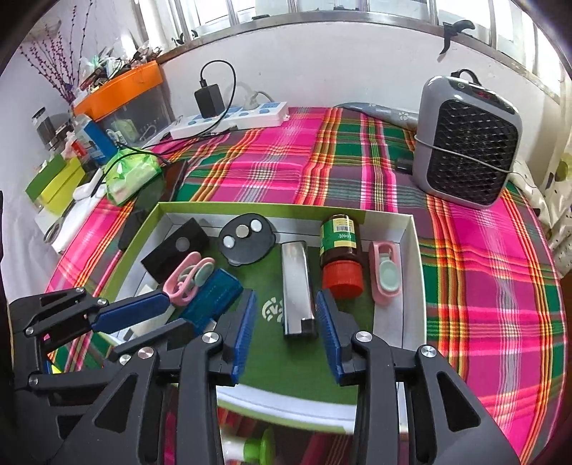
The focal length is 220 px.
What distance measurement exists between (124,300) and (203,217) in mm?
111

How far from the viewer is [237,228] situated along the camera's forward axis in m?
0.168

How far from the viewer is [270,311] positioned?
0.498 ft

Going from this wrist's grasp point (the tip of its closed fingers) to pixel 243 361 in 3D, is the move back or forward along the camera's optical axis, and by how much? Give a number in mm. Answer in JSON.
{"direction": "back", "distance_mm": 53}

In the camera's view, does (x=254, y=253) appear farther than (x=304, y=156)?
No

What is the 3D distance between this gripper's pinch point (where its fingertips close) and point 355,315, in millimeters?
51

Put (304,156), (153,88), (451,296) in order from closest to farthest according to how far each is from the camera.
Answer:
(451,296), (304,156), (153,88)

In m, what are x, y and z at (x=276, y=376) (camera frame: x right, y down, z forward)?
(-0.005, 0.088, 0.123)

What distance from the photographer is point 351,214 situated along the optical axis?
15.7 cm

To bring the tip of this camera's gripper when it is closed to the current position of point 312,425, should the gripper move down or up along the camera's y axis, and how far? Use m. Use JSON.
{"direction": "down", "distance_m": 0.074}

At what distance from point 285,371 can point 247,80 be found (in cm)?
52.9

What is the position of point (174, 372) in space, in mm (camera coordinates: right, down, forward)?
(-39, 48, 62)

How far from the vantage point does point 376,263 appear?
0.140 meters

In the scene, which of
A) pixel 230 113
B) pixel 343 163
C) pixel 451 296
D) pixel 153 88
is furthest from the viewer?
pixel 153 88

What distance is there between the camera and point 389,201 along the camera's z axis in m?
0.202

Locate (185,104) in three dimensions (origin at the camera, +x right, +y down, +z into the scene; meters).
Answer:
(-0.278, -0.378, 0.486)

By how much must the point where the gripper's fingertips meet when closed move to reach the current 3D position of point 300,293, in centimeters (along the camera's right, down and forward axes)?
(0.9, 0.0, 1.7)

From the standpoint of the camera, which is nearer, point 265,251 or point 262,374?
point 262,374

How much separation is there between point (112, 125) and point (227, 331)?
0.618m

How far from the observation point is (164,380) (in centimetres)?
6.1

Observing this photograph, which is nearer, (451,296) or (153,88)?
(451,296)

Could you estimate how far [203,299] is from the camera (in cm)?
14.8

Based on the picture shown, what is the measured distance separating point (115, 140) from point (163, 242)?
51.3 centimetres

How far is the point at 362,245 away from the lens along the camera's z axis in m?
0.165

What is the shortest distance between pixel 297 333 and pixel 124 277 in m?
0.162

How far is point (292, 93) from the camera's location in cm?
39.7
